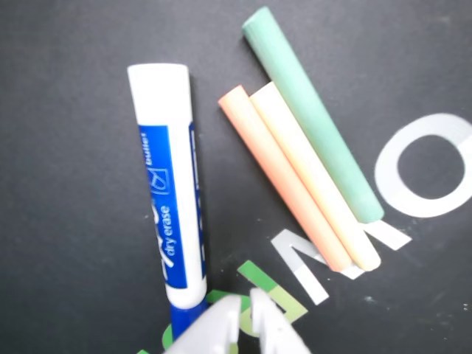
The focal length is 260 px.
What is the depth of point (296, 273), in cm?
11.5
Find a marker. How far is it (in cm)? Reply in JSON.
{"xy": [159, 85], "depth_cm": 7.6}
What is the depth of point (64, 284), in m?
0.13
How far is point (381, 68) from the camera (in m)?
0.09
